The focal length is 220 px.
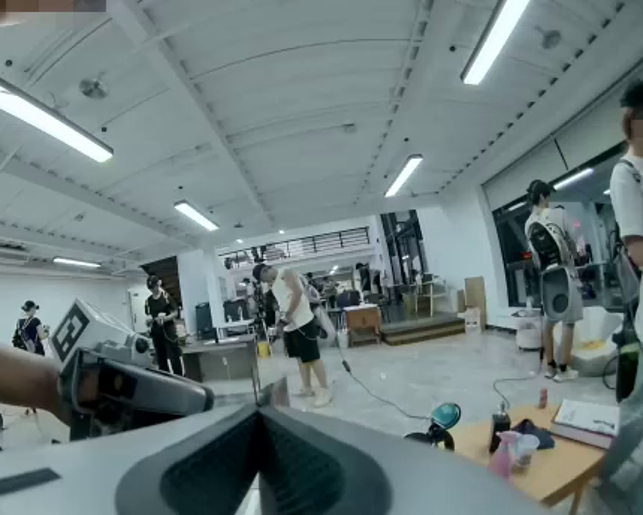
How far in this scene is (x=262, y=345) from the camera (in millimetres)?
4326

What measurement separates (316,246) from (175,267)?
10.584 ft

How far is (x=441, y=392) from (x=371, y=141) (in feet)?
9.526

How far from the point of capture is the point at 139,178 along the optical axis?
2137 mm

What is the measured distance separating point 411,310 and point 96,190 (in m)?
6.231

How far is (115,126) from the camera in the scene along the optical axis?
1.359 m

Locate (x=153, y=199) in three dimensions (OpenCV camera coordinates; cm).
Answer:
(-229.9, -92.0, 264.0)

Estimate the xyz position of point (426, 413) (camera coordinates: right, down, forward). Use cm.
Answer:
(95.1, 123.5, 160.4)

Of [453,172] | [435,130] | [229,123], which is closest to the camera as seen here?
[229,123]

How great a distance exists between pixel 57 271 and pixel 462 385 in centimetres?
659.3

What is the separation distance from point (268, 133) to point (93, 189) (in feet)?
7.255

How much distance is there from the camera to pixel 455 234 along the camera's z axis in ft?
15.316

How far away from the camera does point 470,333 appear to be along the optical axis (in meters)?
3.730

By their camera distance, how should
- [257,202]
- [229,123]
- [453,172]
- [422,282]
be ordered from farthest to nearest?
[422,282], [453,172], [257,202], [229,123]

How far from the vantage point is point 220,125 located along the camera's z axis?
6.355ft

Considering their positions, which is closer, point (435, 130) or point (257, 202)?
point (435, 130)

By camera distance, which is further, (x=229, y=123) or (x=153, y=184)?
(x=153, y=184)

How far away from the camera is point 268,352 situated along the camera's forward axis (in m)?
4.330

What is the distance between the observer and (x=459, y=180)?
166.43 inches

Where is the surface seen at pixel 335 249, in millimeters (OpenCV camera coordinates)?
(336, -197, 5451)

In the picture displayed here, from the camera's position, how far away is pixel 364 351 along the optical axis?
387.1cm

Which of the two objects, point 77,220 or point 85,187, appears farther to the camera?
point 77,220

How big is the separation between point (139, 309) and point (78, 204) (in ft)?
8.794
